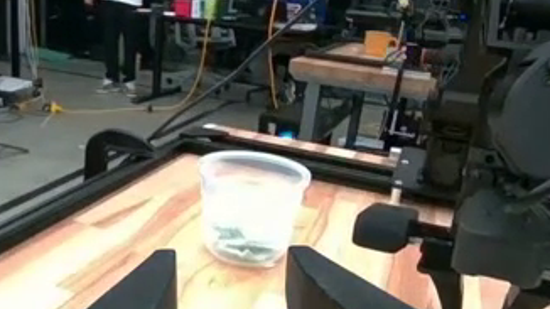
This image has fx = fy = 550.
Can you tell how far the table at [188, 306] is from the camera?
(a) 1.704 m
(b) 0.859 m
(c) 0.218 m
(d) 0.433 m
(d)
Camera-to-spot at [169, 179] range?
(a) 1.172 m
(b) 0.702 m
(b)
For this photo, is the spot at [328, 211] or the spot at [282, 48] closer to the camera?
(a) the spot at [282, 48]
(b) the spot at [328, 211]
(b)
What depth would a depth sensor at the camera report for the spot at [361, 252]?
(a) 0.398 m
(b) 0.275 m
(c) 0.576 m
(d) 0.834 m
(c)
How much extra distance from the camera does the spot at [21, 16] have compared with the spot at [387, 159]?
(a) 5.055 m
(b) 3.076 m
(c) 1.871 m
(b)
